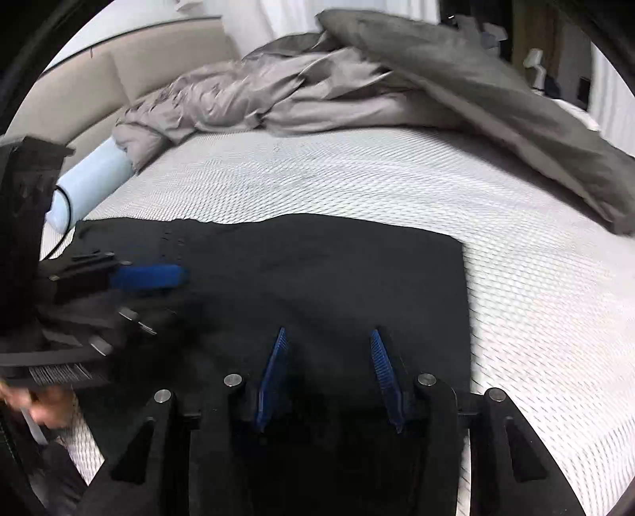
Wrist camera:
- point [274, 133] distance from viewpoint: 21.2 inches
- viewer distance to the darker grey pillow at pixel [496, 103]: 10.5 inches
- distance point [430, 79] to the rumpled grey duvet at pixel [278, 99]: 14.5 inches
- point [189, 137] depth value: 25.7 inches
